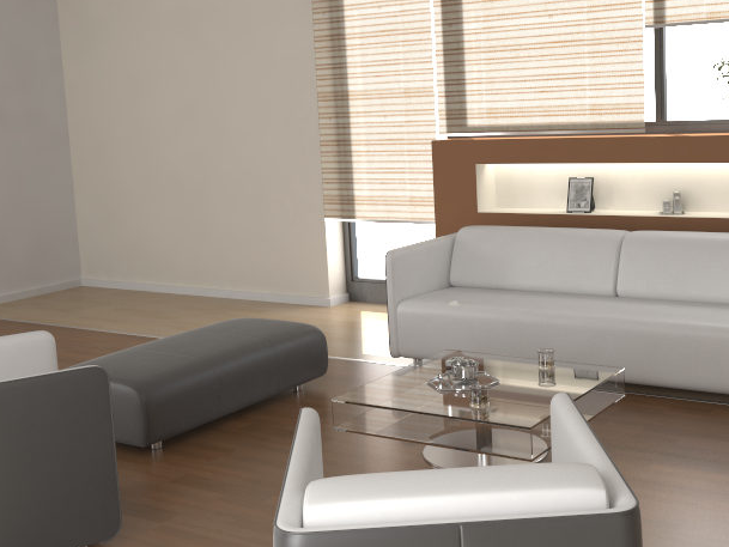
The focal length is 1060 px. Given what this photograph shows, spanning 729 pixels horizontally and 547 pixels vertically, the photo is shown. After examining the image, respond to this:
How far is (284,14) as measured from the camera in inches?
300

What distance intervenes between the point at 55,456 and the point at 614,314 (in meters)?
2.80

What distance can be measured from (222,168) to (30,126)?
1.81 m

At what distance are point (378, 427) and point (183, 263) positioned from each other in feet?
15.4

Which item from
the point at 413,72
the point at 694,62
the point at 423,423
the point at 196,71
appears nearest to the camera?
the point at 423,423

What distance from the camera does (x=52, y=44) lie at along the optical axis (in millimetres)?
8966

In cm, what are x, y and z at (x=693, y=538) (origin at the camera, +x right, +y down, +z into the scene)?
(110, 88, 352)

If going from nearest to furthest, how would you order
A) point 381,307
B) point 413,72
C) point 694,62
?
point 694,62
point 413,72
point 381,307

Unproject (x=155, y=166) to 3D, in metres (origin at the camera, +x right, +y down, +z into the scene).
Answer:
(-1.68, -0.86, 8.62)

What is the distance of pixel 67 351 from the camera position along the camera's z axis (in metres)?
6.86

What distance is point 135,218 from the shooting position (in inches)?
349

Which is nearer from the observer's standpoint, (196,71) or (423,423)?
(423,423)

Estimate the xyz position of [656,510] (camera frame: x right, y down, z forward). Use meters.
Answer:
(1.04, 0.84, 3.77)

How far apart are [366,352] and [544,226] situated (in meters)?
1.36

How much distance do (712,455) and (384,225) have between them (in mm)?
3826

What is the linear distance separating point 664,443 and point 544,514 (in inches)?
98.0

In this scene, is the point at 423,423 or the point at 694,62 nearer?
the point at 423,423

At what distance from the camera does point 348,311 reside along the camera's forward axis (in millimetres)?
7572

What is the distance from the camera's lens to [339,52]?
7.36 meters

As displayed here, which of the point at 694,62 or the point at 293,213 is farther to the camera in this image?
the point at 293,213

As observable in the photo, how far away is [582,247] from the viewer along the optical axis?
19.1ft

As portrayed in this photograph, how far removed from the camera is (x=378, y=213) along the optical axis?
7397mm

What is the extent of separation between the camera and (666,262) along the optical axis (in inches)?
218
